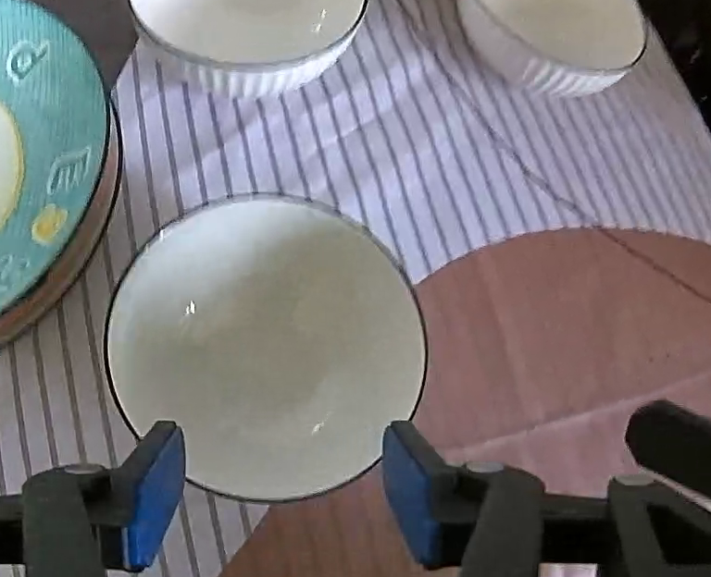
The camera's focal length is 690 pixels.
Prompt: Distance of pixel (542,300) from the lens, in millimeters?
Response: Around 340 millimeters.

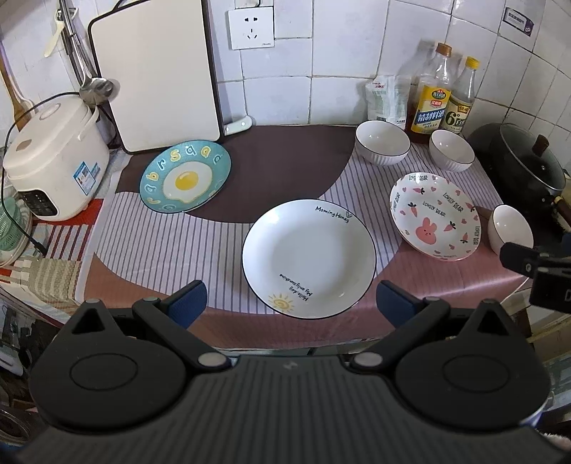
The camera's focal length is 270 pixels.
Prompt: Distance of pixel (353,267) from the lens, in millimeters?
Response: Around 390 millimeters.

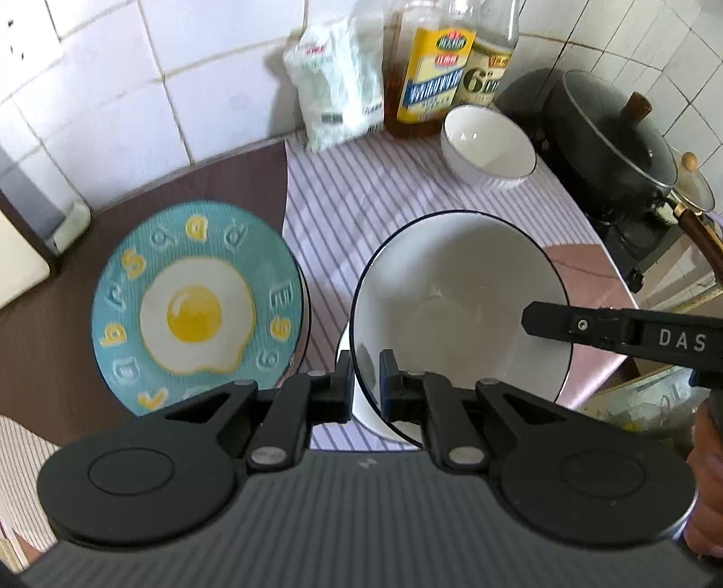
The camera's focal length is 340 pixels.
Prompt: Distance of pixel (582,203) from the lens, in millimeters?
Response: Around 416 millimeters.

